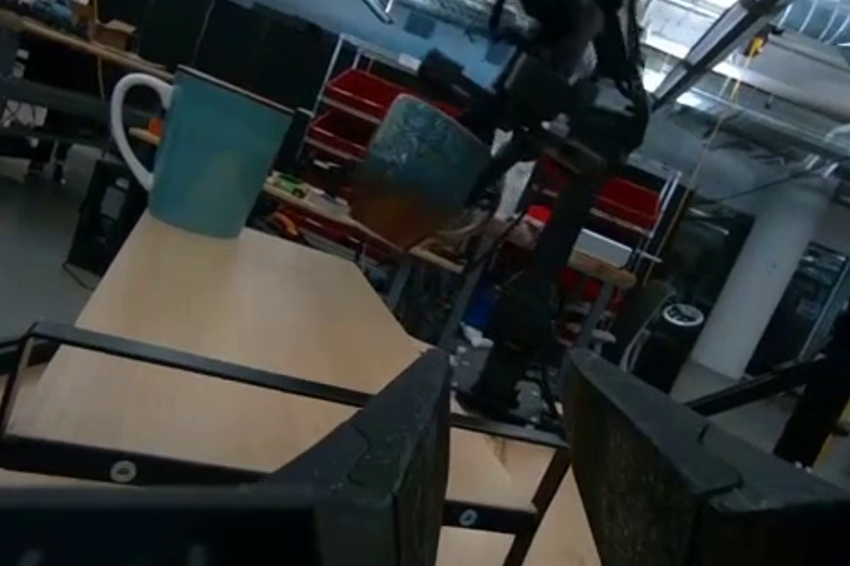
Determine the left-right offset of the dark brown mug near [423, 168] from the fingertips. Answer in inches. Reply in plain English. About 1.6 inches left, I think.
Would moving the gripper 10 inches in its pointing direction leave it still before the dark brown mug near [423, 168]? yes
